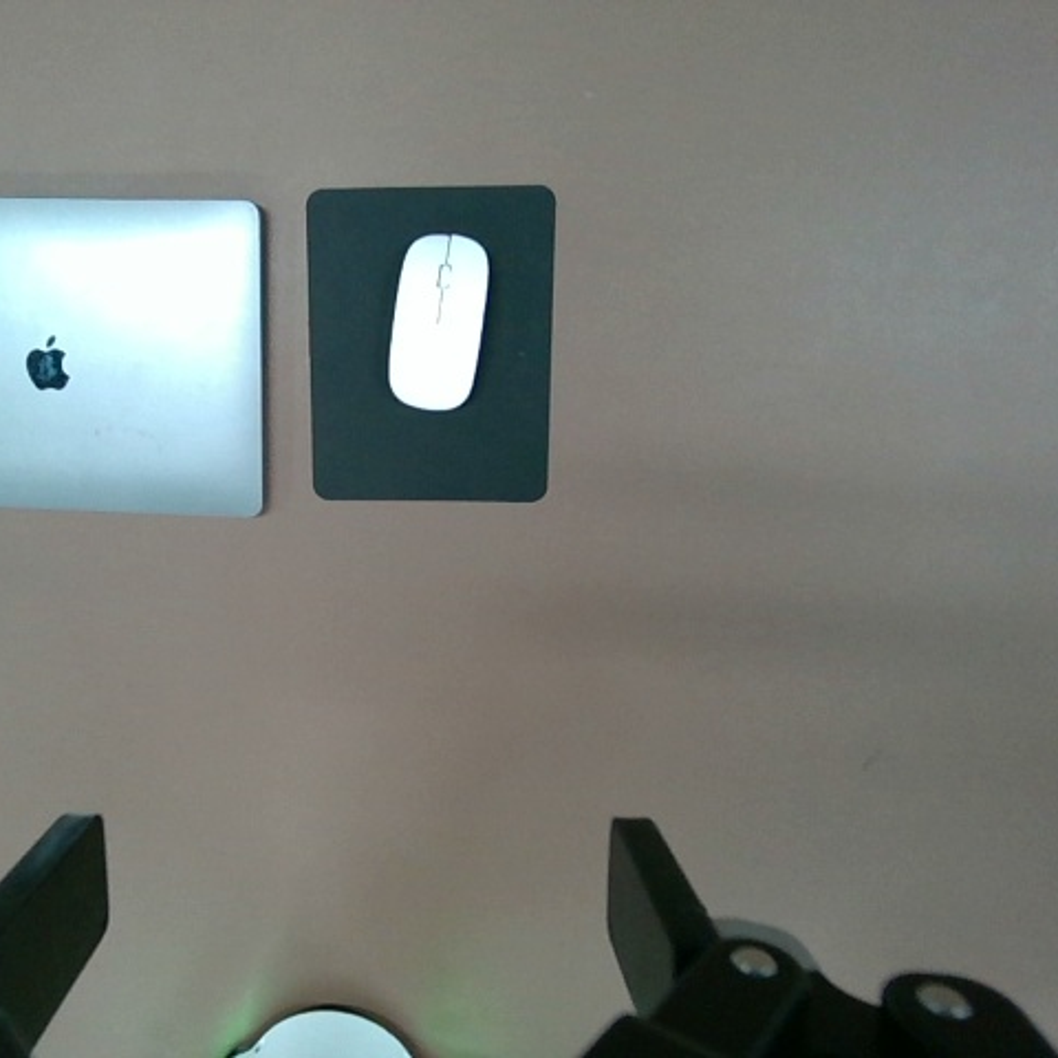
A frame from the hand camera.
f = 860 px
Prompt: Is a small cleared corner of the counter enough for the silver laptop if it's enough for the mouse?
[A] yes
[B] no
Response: B

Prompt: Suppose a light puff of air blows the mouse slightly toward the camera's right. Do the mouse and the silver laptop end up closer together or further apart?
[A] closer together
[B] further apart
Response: B

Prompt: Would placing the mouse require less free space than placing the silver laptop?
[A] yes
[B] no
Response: A

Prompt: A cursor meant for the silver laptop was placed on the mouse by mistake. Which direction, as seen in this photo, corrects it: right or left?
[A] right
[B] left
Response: B

